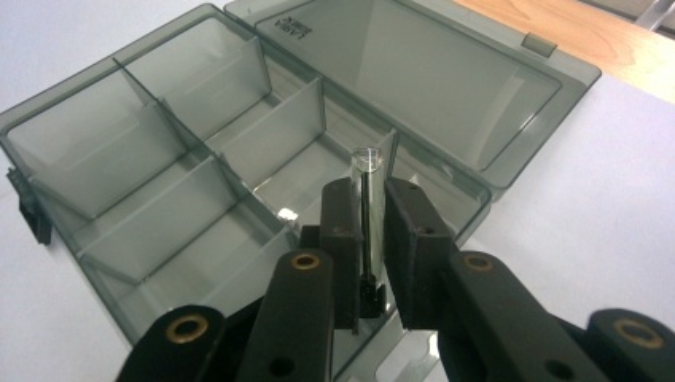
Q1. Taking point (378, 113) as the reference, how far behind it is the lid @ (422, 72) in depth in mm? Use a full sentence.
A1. The front-to-back separation from point (378, 113) back to the lid @ (422, 72) is 72 mm.

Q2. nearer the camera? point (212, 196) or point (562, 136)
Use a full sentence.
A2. Between point (212, 196) and point (562, 136), the one closer to the camera is point (212, 196).

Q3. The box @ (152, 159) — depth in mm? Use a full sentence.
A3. From the viewpoint of this photo, the box @ (152, 159) is 185 mm away.

